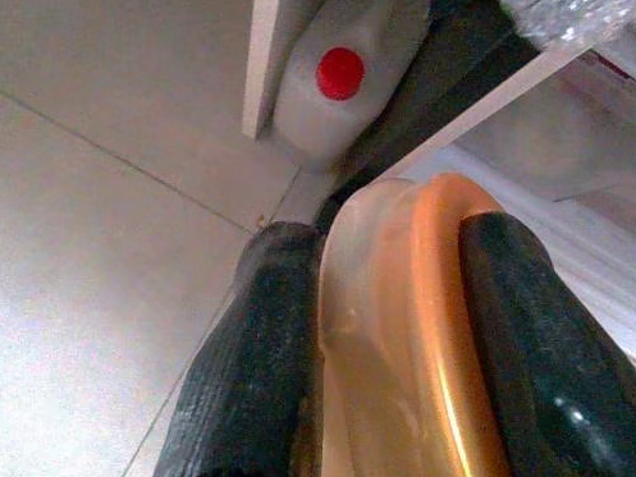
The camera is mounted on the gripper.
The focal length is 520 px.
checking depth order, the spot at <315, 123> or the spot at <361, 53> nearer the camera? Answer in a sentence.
It looks like the spot at <361, 53> is nearer.

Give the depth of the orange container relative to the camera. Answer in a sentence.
The camera is 7.0 centimeters from the orange container.

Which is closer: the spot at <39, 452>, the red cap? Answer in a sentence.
The red cap is closer.

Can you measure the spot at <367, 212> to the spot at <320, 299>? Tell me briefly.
~1.9 centimeters

